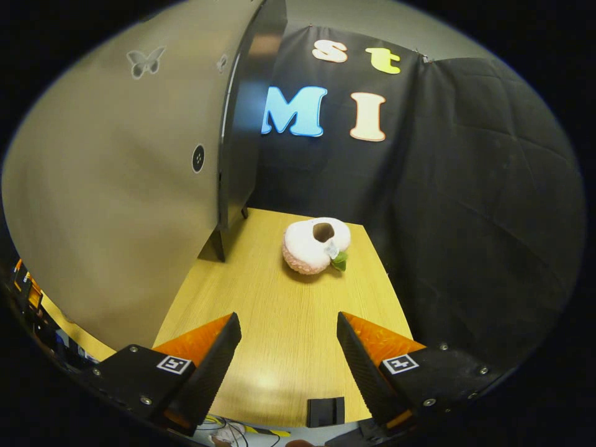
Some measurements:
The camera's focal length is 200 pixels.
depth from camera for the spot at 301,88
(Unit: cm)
70.0 centimetres
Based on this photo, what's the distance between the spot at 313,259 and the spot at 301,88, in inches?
32.6 inches
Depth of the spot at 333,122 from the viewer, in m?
0.762 metres
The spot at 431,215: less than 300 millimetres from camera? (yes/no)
No
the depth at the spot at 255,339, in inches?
10.6 inches
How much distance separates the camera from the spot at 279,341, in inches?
10.8 inches
